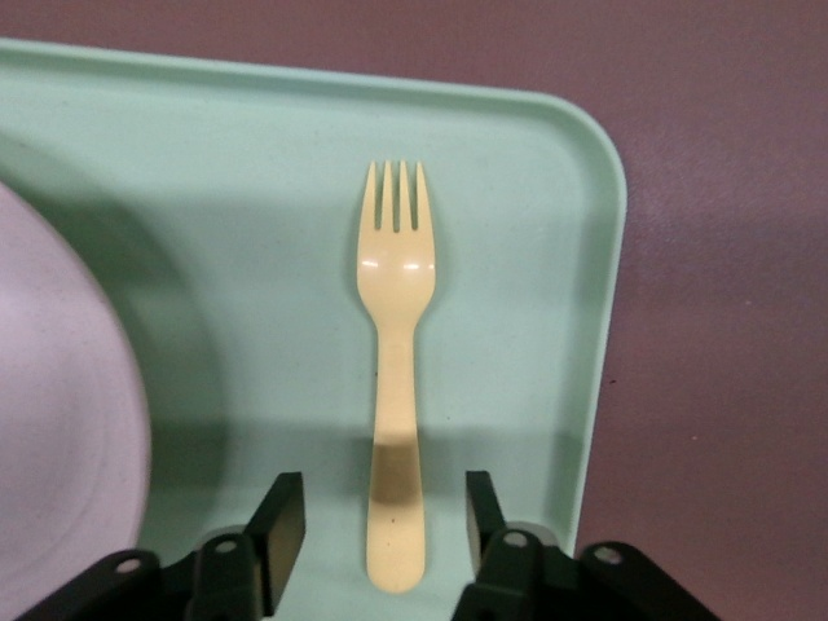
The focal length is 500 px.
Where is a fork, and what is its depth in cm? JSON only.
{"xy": [395, 251], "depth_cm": 16.1}
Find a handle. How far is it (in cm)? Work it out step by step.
Position in the image: (395, 549)
Edge pixels: (371, 461), (418, 461)
Size in the image = 418 − 371 = 47 px
True size ≈ 1.6 cm
Distance from the camera = focal length × true size / size in the image = 500 × 1.6 / 47 = 17.0 cm
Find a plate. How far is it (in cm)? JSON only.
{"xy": [73, 413], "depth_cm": 17.2}
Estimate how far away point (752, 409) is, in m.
0.19
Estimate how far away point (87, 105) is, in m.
0.16
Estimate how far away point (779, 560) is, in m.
0.20
